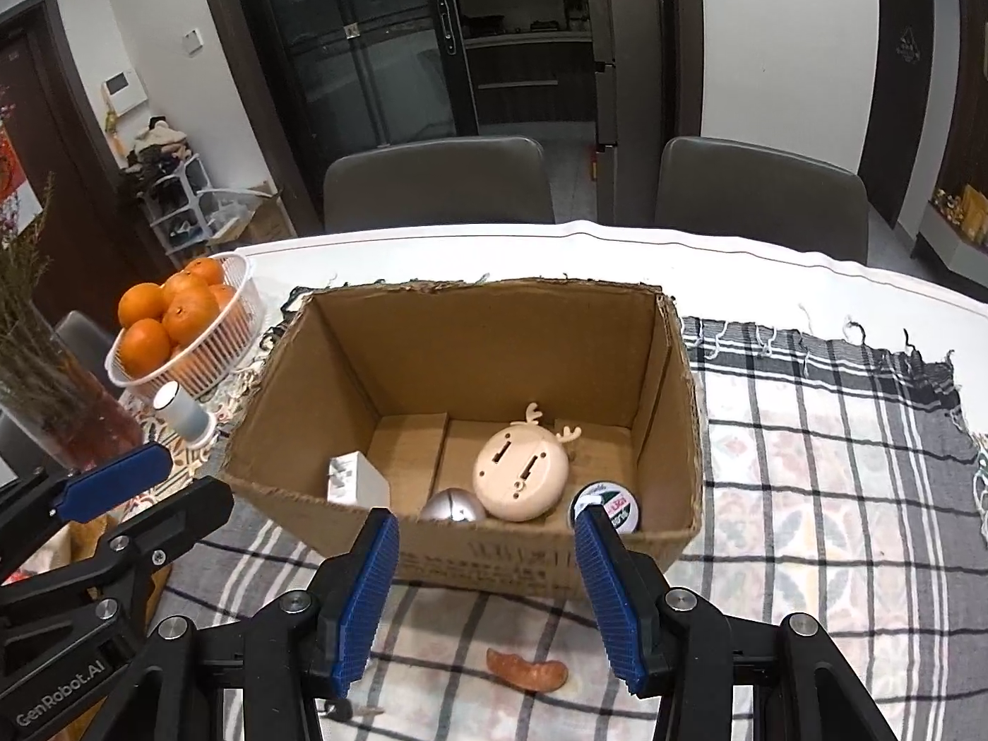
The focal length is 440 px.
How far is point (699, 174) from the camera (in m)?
0.498
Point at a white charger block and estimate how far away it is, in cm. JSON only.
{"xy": [355, 479], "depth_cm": 28.1}
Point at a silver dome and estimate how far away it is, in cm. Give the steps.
Pixel: (454, 506)
Opposite edges: (426, 503), (482, 506)
Size in the image = √((482 − 426)² + (506 − 503)²) = 56 px
Actual size ≈ 4.1 cm
Distance = focal length × actual size ÷ size in the image = 440 × 4.1 ÷ 56 = 32.2 cm
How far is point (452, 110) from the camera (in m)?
1.210
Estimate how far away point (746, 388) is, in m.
0.349
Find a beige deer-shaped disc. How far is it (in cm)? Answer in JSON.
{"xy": [521, 474], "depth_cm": 29.1}
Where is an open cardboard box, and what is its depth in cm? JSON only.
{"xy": [535, 566], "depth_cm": 19.6}
